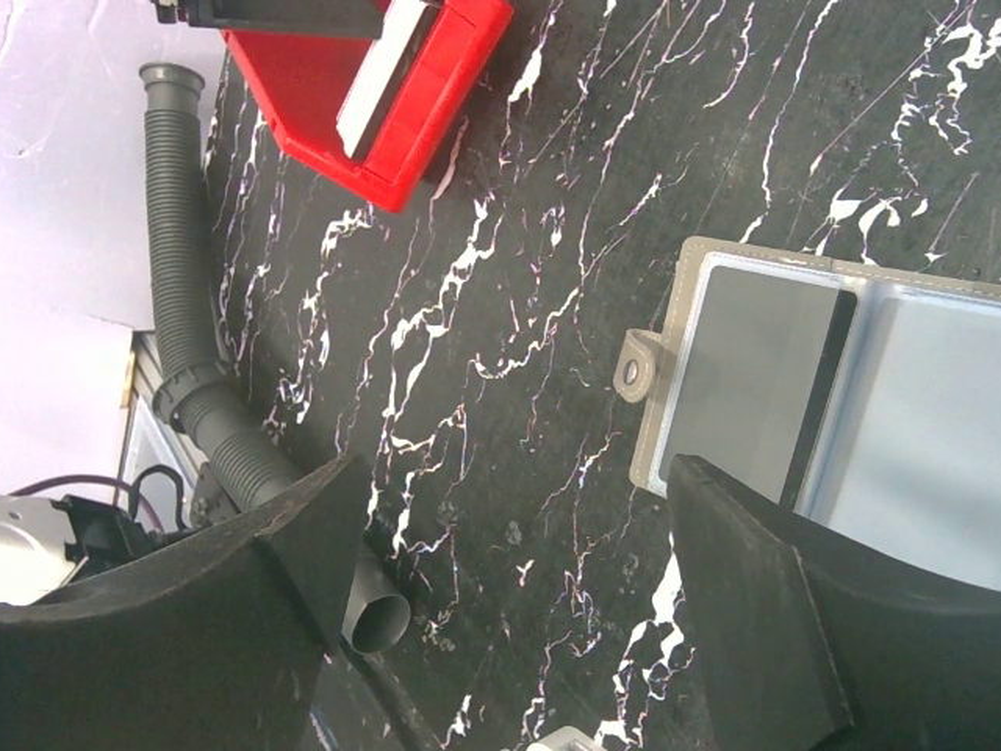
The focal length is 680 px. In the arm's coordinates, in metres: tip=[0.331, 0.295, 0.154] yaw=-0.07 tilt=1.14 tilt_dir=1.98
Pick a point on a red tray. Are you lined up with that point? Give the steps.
Red tray: at (301, 69)
Spot straight below the gripper: (764, 453)
Error right in the image ≈ -0.241 m
Error up in the image ≈ 0.213 m
Image right, in the arm's axes = (cos(yaw), sin(yaw)) = (cos(-0.07), sin(-0.07)) = (0.998, -0.070)
Image up, in the arm's axes = (-sin(yaw), cos(yaw)) = (0.070, 0.998)
Move = error right * image right + error up * image up = -0.241 * (0.998, -0.070) + 0.213 * (0.070, 0.998) = (-0.226, 0.229) m
New position = tip + move = (0.331, 0.295) + (-0.226, 0.229) = (0.105, 0.524) m
Distance to move = sqrt((-0.226)^2 + 0.229^2) = 0.322 m
Lined up (within 0.02 m)? 0.322 >= 0.02, so no
